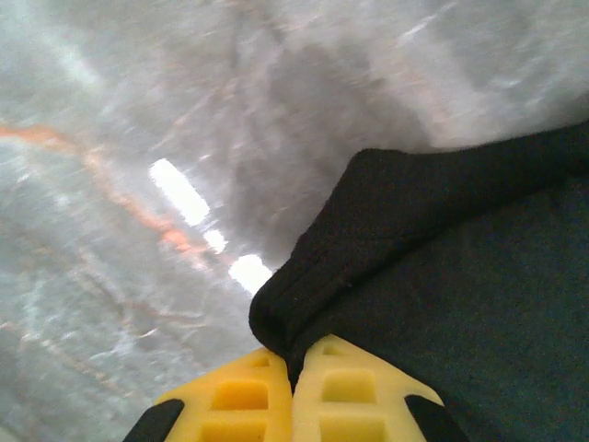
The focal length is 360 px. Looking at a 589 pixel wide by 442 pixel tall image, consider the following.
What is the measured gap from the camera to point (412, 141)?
4.15 inches

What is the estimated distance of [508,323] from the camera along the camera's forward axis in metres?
0.109

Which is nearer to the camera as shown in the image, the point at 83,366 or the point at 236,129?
the point at 236,129

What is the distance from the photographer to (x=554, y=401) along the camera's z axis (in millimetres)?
112

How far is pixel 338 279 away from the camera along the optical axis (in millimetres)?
99

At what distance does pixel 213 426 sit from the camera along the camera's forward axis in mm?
58

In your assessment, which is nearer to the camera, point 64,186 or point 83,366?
point 64,186

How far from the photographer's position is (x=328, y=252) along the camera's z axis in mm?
102

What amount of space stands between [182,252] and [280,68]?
6.7 centimetres

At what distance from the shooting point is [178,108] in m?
0.107

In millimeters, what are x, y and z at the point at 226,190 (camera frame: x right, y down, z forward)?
(-20, -10, 114)

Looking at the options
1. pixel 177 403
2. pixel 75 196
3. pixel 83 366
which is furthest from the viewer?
pixel 83 366

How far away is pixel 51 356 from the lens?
14.1cm

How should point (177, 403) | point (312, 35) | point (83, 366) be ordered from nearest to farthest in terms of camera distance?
1. point (177, 403)
2. point (312, 35)
3. point (83, 366)

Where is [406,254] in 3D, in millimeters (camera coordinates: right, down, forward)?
(35, 10, 109)

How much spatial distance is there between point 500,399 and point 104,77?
0.154m

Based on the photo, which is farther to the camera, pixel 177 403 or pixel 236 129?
pixel 236 129

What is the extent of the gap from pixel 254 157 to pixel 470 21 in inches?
2.72

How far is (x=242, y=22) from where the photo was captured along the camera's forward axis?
98 millimetres

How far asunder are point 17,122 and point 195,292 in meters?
0.078

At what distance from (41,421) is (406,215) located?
17.2 cm

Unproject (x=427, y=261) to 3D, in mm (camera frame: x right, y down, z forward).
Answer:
(42, 12, 109)

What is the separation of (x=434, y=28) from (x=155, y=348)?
5.52 inches
